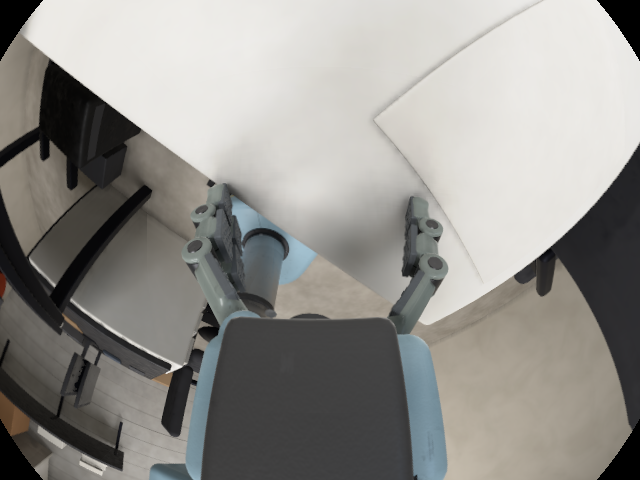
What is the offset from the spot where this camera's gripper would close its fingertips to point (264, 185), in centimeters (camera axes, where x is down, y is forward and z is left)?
(-1.3, -0.9, 3.6)

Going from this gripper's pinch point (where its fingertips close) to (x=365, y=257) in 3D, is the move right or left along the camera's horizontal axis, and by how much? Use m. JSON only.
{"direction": "right", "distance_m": 0.037}

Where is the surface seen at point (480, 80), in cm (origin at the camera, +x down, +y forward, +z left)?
(-9.2, 7.9, -9.3)

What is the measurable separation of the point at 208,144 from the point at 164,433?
3.374 m

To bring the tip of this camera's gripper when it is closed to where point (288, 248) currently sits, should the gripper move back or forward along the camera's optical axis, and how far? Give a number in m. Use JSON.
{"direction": "forward", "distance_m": 0.736}

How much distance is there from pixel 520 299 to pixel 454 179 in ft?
8.749

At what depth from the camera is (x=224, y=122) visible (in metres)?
0.107

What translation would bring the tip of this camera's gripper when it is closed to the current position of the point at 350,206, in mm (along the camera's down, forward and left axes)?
(0, 0, -20)

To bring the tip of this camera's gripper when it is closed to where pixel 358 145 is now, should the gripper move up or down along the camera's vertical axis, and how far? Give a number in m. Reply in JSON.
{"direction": "up", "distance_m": 0.032}

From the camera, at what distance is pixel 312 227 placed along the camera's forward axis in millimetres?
157

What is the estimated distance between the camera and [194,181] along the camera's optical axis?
0.959 m

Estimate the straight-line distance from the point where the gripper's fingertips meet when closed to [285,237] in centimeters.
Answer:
72.0

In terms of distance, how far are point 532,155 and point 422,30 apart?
121mm

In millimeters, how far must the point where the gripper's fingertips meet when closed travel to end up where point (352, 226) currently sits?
28

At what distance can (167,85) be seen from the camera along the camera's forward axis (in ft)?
0.284

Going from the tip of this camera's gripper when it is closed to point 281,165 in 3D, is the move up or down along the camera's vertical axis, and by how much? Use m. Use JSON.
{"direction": "up", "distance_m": 0.023}

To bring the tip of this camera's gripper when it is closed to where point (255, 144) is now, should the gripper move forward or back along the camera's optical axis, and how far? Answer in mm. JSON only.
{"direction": "back", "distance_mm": 27}

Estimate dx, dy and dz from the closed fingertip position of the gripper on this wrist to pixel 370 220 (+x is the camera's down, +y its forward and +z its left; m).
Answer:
(0.008, 0.008, -0.035)

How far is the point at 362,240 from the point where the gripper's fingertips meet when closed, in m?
0.043

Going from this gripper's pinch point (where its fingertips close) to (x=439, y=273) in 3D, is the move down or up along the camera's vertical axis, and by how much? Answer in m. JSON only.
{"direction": "down", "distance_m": 0.037}
